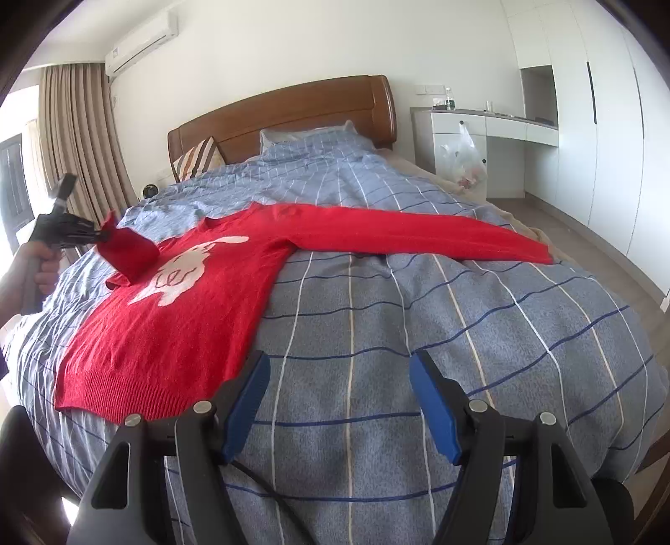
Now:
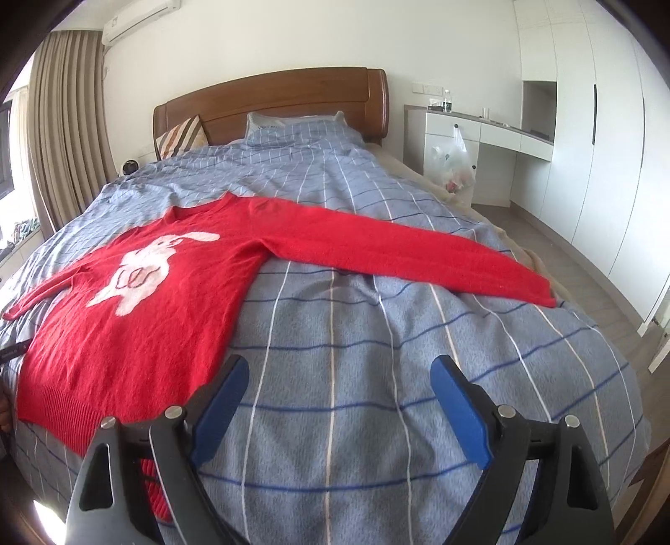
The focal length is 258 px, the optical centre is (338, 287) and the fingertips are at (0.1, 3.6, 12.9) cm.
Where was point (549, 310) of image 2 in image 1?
[545, 266]
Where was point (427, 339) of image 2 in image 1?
[432, 296]
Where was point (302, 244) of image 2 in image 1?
[322, 237]
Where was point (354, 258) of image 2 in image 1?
[369, 243]
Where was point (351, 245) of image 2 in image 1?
[366, 233]
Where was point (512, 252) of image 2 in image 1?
[513, 226]
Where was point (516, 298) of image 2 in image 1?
[513, 259]
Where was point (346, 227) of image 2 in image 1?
[360, 220]
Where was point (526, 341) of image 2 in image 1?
[521, 290]
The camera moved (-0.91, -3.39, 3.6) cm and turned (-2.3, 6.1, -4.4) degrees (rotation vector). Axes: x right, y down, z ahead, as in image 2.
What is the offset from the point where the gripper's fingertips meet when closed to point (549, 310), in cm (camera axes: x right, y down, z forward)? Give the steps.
Match in image 1: (545, 266)
Lens distortion: too large to triangulate
Estimated depth ≈ 17.1 cm
Right of the camera ≈ 18.7 cm
Down from the camera ≈ 2.0 cm
Offset = (right, down, depth) − fingertips = (18.7, 2.0, 17.1) − (0.1, 3.6, 12.9) = (18.6, -1.6, 4.2) cm
Would the fingertips close on that exact spot? no
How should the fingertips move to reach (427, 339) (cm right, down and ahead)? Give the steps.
Match in image 1: (432, 296)
Lens distortion: small
With the camera's turn undone = (432, 296) rotated by (2.3, -6.1, 4.4) degrees = (401, 291)
Disparity in y = 291 − 339 = -48 px
Pixels from centre = 291 − 287 = 4 px
Depth = (focal length × move down − pixels from centre × move ahead) / disparity = (258 × (-3.39) − 4 × 3.6) / (-48) = (-874.62 − 14.4) / (-48) = -889.02 / (-48) = 18.5 cm
Right of the camera ≈ 6.8 cm
Down from the camera ≈ 4.0 cm
Offset = (right, down, depth) − fingertips = (6.8, 4.0, 18.5) − (0.1, 3.6, 12.9) = (6.7, 0.4, 5.6) cm
Would the fingertips close on that exact spot? no
